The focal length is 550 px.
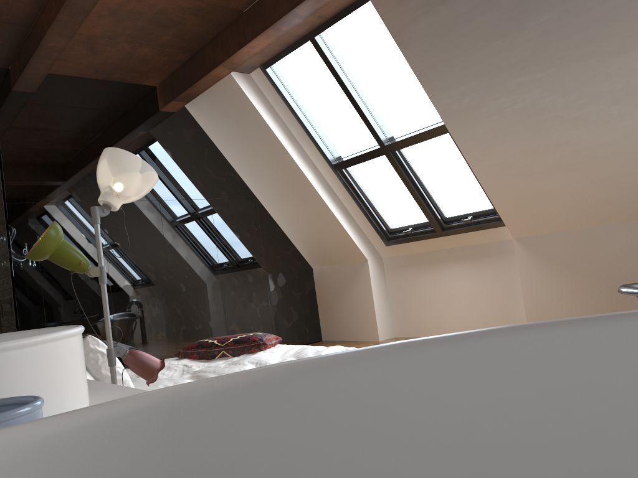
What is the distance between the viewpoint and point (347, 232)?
6650 millimetres

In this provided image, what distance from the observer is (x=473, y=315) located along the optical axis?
5.99m

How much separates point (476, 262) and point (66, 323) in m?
4.28

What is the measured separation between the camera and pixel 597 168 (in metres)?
4.32

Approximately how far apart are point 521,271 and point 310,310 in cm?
313

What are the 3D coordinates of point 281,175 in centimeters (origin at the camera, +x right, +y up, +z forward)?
(-45, 76, 660)

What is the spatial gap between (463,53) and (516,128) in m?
0.75

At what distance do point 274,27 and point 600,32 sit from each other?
2.54 m

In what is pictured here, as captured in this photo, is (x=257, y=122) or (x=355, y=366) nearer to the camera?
(x=355, y=366)

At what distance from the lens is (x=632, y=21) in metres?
3.51

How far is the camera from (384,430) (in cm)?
20

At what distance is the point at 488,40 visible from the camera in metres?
4.10

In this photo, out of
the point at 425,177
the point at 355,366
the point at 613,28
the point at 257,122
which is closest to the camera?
the point at 355,366

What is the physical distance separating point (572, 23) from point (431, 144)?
74.0 inches

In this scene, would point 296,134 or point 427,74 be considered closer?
point 427,74

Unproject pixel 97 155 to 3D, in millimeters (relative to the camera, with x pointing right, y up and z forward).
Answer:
(-2389, 897, 5961)

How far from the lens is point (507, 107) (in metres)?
4.39

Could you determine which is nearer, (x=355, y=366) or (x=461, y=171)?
(x=355, y=366)

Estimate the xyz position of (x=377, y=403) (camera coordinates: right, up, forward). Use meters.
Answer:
(0.02, -0.06, 0.20)

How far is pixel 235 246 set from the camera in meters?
6.90

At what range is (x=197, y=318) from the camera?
6.45 meters

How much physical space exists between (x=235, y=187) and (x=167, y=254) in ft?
4.21

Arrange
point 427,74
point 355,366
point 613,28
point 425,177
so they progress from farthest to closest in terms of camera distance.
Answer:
point 425,177 → point 427,74 → point 613,28 → point 355,366
